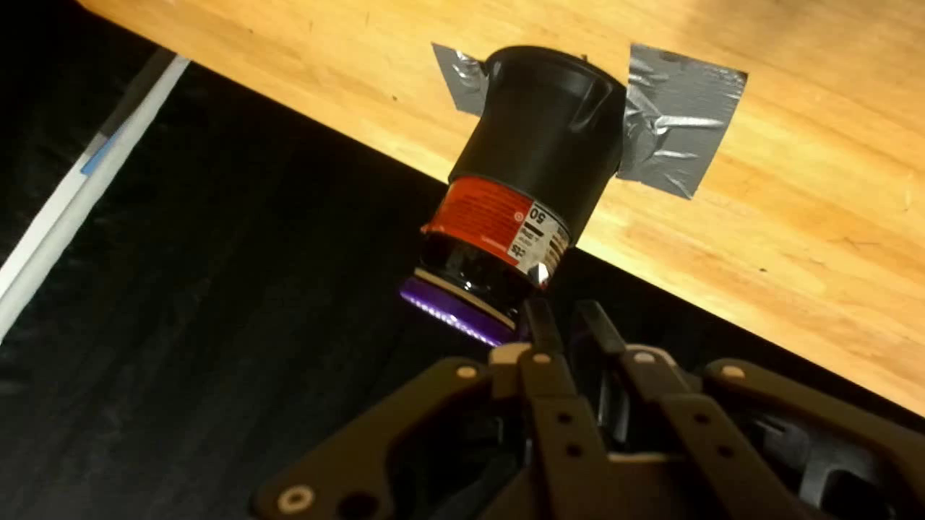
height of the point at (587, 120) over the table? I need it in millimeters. 18
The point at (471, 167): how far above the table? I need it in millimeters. 63
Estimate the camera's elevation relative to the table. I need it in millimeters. 151
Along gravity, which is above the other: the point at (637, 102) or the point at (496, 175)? point at (496, 175)
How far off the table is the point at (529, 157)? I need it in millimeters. 49
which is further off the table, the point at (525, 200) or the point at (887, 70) point at (525, 200)
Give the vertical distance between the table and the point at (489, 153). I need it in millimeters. 54
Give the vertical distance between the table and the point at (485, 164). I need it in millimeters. 60
